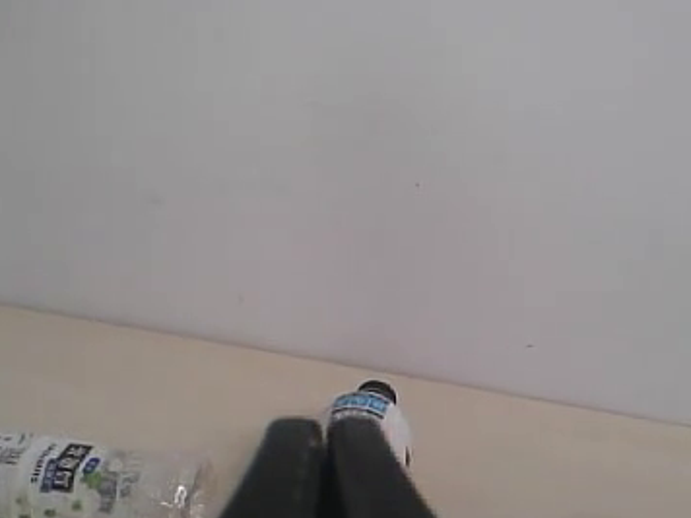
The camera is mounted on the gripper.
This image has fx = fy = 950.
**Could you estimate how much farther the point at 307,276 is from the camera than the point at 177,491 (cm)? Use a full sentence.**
From the viewpoint, the point at 307,276 is farther than the point at 177,491 by approximately 25.4 cm.

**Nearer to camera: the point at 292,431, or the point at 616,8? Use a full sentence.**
Checking the point at 292,431 against the point at 616,8, the one with less depth is the point at 292,431.

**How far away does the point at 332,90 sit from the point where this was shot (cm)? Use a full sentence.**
From the lens, the point at 332,90 is about 73.6 cm away.

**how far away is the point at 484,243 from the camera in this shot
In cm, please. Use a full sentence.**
The z-distance from the camera to the point at 484,243 is 73.9 cm.

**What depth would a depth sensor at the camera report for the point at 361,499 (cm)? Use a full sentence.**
Looking through the camera, the point at 361,499 is about 9.5 cm away.

